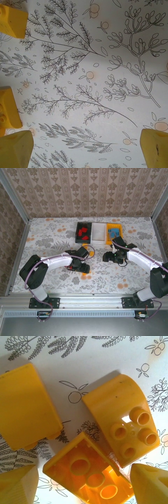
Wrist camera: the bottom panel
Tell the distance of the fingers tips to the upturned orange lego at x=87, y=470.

around 0.011 meters

